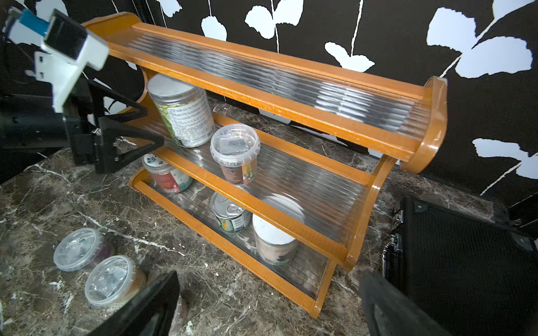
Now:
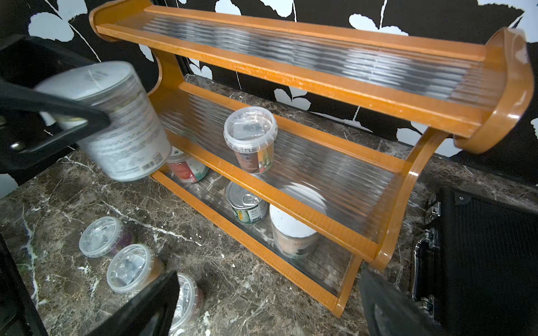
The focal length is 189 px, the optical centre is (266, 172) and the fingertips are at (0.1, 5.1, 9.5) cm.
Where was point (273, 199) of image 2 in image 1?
[256, 209]
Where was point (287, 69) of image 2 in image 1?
[268, 98]
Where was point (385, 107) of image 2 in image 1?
[346, 136]
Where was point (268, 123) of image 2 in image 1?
[252, 139]
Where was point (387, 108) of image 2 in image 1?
[348, 136]
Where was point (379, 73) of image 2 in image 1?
[345, 105]
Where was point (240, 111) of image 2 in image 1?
[226, 128]
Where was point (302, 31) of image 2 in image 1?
[282, 62]
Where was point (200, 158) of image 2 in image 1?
[185, 169]
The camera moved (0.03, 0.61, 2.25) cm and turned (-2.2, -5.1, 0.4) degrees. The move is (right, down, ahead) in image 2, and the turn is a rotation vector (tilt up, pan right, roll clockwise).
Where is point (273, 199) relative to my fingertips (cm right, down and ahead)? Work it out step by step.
In image 1: (256, 209)
Lens distortion: small
Without the rotation = (256, 209) rotated by (2.2, 5.1, -0.4) degrees = (273, 202)
Disparity in y = 202 - 199 = 3 px, too small to triangulate
Depth by eye ≈ 24.6 cm
Right of the camera ≈ 0.9 cm
Down from the camera ≈ 3.3 cm
From the fingertips = (right, down, depth) - fingertips = (0.9, 3.3, 24.6) - (0.1, 5.1, 9.5) = (0.8, -1.8, 15.1) cm
Between the fingers? no
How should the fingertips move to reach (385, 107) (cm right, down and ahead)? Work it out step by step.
In image 1: (346, 136)
Lens distortion: small, but non-square pixels can throw off triangulation
Depth by eye ≈ 12.9 cm
Right of the camera ≈ 8.2 cm
Down from the camera ≈ -4.1 cm
From the fingertips = (right, down, depth) - fingertips = (8.2, -4.1, 12.9) - (0.1, 5.1, 9.5) = (8.1, -9.2, 3.4) cm
Between the fingers? no
